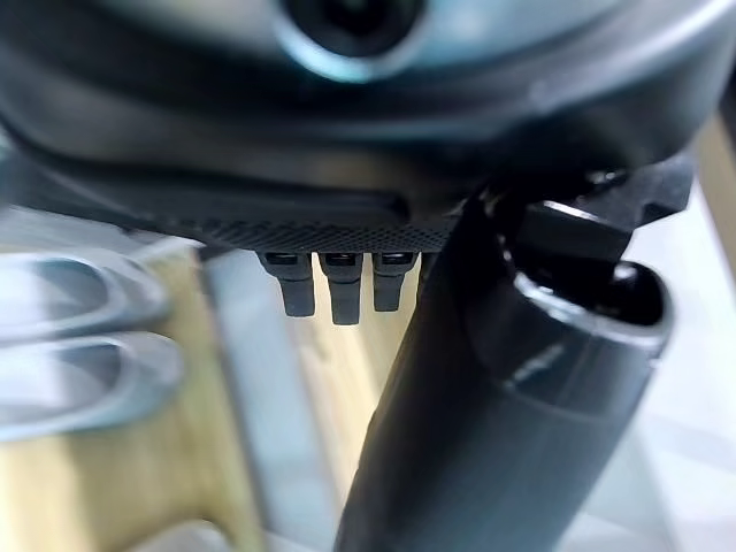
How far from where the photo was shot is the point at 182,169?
0.06 metres

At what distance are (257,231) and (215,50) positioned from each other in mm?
39

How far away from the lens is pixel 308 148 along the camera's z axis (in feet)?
0.18

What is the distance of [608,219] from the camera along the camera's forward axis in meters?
0.06

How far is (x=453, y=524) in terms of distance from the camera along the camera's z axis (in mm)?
71

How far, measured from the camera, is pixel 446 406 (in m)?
0.07

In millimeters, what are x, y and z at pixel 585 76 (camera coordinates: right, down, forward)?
(29, -31, 50)

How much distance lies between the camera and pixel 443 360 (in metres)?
0.07

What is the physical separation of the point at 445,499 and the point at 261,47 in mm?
83

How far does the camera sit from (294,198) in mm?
65

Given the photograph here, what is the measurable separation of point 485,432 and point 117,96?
0.262 ft

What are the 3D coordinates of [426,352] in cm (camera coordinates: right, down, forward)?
(0.9, 1.3, 7.1)

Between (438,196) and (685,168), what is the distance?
47 millimetres

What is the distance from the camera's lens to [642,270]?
0.212 ft

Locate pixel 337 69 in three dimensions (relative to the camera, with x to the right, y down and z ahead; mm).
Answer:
(-6, -31, 49)

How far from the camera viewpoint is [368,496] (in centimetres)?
8.1

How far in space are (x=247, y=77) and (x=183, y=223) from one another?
0.03 meters
